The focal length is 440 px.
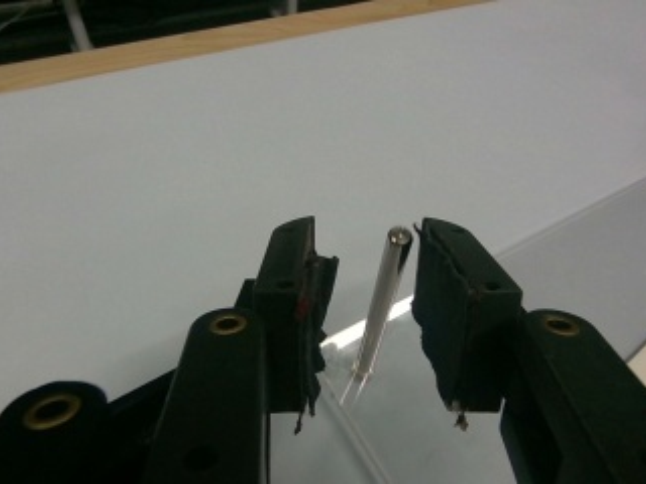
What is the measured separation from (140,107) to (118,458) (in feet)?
0.766

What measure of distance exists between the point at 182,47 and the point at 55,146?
148mm

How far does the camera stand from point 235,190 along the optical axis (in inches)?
8.34

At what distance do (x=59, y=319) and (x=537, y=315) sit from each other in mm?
159

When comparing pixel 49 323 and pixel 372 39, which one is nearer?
pixel 49 323

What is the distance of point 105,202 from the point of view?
201mm

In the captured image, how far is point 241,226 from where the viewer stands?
0.197m

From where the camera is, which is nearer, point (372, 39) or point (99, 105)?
point (99, 105)

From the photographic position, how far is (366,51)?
319mm

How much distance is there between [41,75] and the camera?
0.288 meters

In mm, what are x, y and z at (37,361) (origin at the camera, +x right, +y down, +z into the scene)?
(-97, 41, 149)

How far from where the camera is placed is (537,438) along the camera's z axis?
0.064 m

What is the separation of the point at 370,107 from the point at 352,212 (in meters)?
0.093

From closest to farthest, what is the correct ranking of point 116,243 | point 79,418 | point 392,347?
point 79,418, point 392,347, point 116,243

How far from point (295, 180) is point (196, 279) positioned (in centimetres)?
7.3

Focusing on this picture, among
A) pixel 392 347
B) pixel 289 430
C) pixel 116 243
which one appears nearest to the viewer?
pixel 289 430

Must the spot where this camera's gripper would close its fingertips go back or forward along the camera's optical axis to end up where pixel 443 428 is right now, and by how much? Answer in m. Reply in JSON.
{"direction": "forward", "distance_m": 0.030}

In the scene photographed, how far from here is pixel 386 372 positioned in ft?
0.510

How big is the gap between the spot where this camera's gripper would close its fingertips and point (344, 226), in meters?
0.089

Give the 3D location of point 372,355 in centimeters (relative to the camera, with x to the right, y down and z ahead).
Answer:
(1.7, 3.8, 14.6)

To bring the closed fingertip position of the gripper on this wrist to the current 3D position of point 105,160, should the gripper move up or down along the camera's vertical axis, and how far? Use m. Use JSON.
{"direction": "up", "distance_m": 0.049}

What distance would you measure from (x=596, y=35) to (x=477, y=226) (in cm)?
28.9

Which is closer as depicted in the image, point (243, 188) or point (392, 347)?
point (392, 347)

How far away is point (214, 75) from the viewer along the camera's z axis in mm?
281

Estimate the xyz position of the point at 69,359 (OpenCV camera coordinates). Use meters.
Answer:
(-0.087, 0.041, 0.150)

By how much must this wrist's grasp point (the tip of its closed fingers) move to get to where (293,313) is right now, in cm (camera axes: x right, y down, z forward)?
(-1.6, 0.5, -3.7)

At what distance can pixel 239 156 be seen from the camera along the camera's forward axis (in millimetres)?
230
